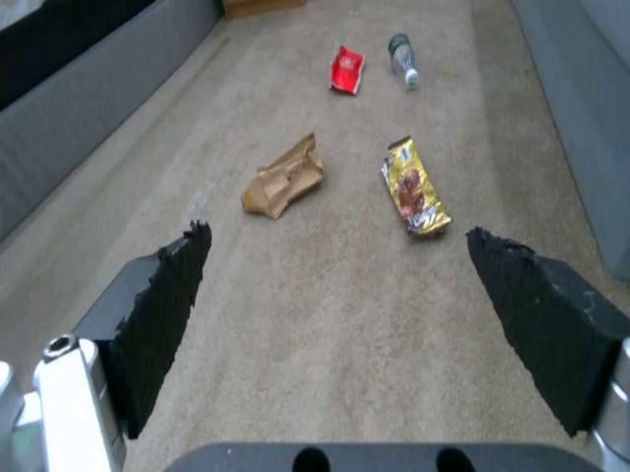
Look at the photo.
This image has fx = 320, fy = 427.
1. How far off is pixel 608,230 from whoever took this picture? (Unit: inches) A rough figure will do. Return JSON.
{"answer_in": 17}
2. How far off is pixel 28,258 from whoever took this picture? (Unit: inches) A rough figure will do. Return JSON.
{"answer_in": 29}
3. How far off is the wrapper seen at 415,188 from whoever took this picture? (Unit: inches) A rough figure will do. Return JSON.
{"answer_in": 23}
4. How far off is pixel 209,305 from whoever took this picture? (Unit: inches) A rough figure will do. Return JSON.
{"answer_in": 22}
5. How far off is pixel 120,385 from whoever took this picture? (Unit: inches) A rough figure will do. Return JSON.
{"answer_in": 3}
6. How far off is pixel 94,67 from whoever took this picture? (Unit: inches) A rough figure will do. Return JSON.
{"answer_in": 39}
